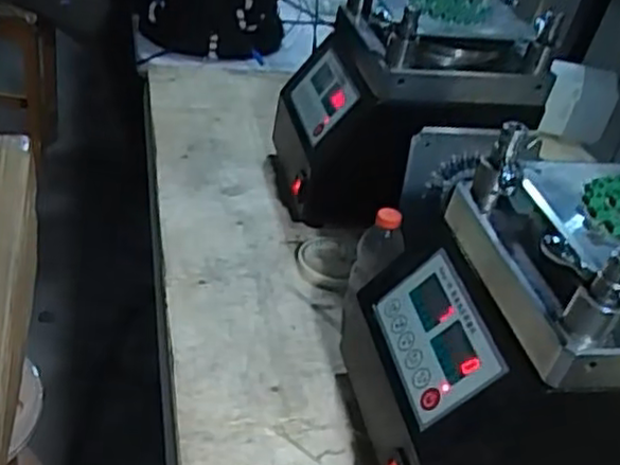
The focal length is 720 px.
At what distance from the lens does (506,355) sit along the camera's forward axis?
574 millimetres

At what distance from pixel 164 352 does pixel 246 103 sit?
2.112ft

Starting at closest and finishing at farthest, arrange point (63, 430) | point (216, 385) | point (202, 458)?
point (202, 458)
point (216, 385)
point (63, 430)

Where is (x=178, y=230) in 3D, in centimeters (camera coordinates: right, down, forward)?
(-17.5, -0.3, 95.8)

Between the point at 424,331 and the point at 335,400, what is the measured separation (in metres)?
0.156

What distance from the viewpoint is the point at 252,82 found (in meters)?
1.388

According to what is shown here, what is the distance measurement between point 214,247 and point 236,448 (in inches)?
12.78

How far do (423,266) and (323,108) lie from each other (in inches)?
15.54

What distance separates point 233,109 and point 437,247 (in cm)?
69.2

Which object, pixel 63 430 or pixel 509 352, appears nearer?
pixel 509 352

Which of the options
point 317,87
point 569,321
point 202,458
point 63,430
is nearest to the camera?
point 569,321

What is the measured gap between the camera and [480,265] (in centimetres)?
63.2

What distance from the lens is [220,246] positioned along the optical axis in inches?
37.21

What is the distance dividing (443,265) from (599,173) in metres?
0.146

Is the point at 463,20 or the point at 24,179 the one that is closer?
the point at 463,20

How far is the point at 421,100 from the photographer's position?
3.017 ft

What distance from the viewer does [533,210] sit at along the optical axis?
0.659 metres

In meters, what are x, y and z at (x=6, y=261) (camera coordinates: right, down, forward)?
(-0.450, 0.040, 1.031)

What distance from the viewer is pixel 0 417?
2.727 feet

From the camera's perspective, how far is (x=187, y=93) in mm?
1297

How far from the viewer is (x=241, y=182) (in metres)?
1.092

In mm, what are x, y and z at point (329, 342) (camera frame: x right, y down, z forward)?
(21, 126, 827)

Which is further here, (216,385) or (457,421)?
(216,385)
